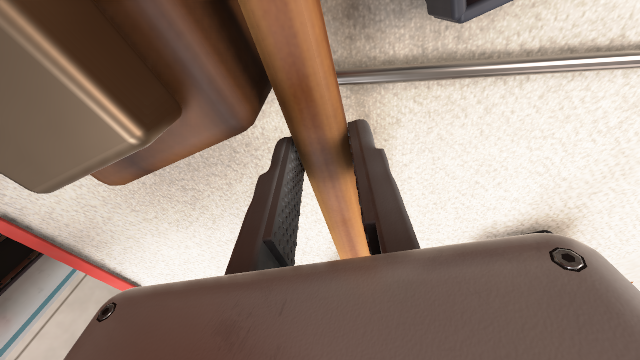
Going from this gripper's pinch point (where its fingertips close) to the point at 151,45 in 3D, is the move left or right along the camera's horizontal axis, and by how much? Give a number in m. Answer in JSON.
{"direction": "left", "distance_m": 0.062}

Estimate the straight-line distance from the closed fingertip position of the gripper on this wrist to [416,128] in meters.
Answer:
0.136

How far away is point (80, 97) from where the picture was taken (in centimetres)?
6.3

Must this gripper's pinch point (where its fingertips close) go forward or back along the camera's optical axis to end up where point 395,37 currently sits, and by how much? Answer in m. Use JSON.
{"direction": "forward", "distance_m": 0.042}

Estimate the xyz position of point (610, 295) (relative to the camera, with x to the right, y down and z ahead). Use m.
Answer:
(0.041, 0.016, 0.033)

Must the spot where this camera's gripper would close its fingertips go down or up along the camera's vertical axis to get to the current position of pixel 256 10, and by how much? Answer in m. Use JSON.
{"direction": "up", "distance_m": 0.031}

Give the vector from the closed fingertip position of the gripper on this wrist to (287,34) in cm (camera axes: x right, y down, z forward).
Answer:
(-1.5, -2.5, -5.9)

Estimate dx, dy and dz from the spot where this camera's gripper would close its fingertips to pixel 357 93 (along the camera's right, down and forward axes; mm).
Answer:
(32, -52, 71)

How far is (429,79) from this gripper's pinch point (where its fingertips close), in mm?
117

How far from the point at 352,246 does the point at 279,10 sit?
14.3cm

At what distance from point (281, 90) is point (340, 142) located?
37mm

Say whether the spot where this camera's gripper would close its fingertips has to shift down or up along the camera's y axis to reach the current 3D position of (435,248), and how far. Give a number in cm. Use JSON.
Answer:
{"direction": "down", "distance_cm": 4.3}

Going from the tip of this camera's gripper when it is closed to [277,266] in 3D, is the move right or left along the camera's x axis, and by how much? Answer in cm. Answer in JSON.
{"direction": "left", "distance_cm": 1.8}

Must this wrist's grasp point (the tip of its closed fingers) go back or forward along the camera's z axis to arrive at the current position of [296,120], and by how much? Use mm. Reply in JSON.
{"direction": "back", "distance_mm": 36}

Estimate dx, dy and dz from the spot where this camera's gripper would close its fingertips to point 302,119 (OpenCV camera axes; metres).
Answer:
(-0.011, 0.001, -0.038)

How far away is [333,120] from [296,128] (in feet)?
0.059

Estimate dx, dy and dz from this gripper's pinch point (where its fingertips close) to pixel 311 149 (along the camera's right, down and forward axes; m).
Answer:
(-0.007, 0.013, -0.027)

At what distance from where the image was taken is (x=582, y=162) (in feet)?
0.859

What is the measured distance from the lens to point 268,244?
0.077m

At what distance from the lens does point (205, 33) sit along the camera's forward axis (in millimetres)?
86
